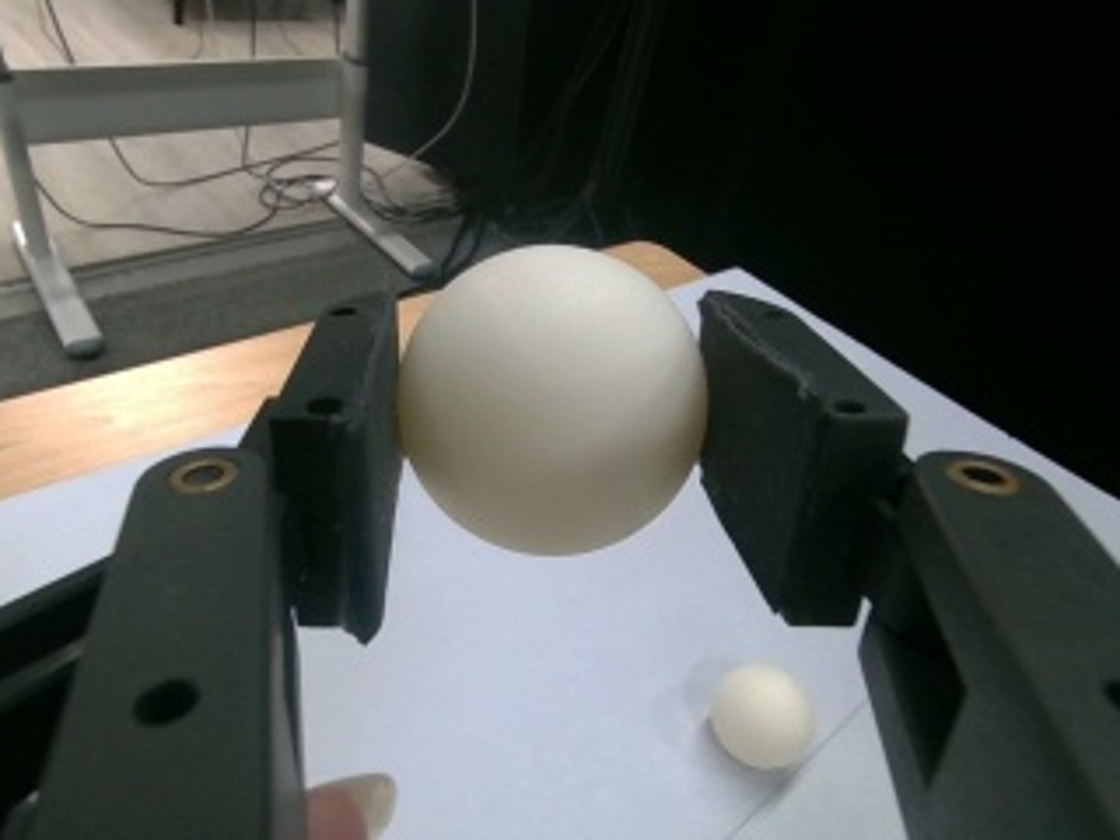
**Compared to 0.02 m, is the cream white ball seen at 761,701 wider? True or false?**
true

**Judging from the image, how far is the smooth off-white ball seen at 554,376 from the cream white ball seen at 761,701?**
around 9.6 in

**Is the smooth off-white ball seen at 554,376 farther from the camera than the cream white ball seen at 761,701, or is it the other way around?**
the cream white ball

